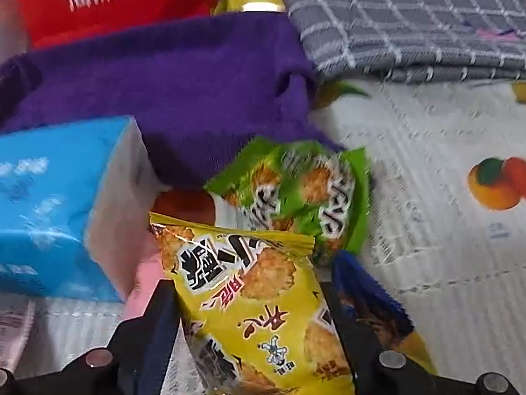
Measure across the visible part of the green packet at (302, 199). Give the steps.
Physical size ≈ 9.3 cm
Edge pixels: (205, 185), (370, 209)
Apparent size = sqrt((370 - 205)^2 + (209 - 185)^2) = 167 px
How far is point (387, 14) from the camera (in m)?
0.307
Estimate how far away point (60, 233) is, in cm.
13.9
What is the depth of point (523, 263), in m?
0.159
